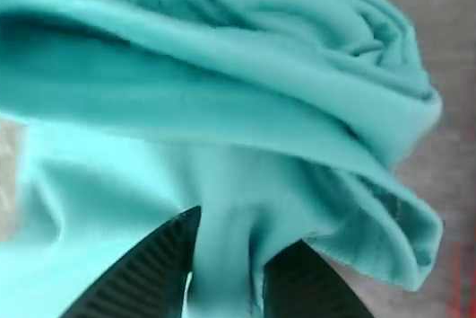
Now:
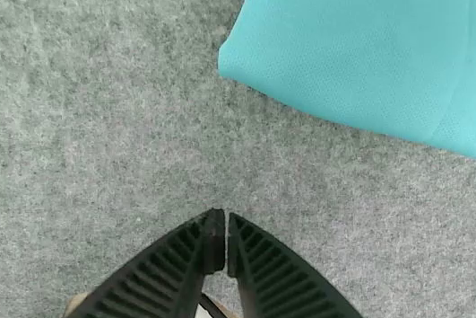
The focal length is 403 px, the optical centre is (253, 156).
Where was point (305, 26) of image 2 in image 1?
out of view
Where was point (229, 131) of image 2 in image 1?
out of view
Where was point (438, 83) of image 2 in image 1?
out of view
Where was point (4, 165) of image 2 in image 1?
out of view
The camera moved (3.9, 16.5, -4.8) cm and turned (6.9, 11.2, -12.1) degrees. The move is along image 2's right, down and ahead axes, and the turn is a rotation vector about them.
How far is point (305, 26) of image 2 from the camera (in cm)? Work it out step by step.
Same point in image 1: out of view, so can't triangulate
Estimated depth ≈ 17.8 cm
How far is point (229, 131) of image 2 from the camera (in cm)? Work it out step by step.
Same point in image 1: out of view, so can't triangulate
Estimated depth ≈ 23.4 cm
